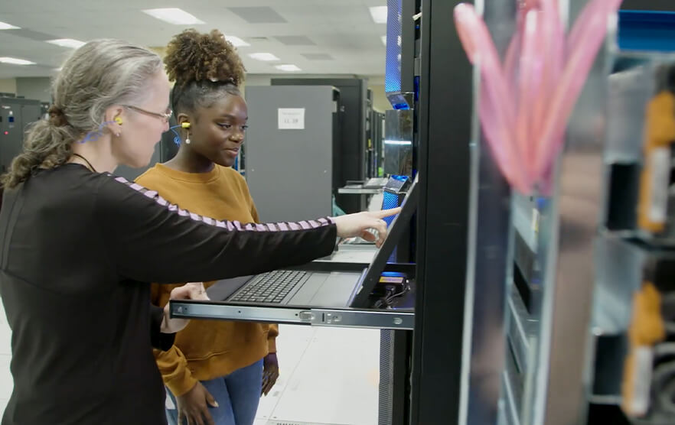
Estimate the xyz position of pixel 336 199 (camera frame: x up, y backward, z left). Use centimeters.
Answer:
(14, -516, 1)

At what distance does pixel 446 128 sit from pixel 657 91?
0.29 meters

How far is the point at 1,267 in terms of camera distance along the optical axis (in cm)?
88

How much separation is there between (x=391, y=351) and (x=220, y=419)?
49 cm

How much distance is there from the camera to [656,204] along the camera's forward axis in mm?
348

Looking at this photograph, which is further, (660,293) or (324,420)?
(324,420)

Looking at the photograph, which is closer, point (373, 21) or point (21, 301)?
point (21, 301)

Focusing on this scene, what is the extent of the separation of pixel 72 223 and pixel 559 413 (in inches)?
29.3

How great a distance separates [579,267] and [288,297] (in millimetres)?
643

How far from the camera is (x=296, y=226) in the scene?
938 millimetres

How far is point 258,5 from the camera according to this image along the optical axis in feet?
23.2

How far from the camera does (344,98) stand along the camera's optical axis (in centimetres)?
502

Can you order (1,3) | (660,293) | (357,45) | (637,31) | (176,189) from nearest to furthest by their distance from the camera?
(660,293)
(637,31)
(176,189)
(1,3)
(357,45)

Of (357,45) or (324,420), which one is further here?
(357,45)

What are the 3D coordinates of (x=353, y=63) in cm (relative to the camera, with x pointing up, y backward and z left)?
(372, -1262, -41)

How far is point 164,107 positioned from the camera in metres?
0.98

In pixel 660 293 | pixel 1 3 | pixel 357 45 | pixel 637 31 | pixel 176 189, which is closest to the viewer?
pixel 660 293

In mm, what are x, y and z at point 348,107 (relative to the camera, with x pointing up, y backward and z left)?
(1046, -5023, -110)

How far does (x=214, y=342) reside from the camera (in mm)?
1225

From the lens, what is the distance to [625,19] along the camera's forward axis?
470 millimetres

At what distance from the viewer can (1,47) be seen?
10547mm

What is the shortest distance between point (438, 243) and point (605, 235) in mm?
254

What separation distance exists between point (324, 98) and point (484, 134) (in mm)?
3939
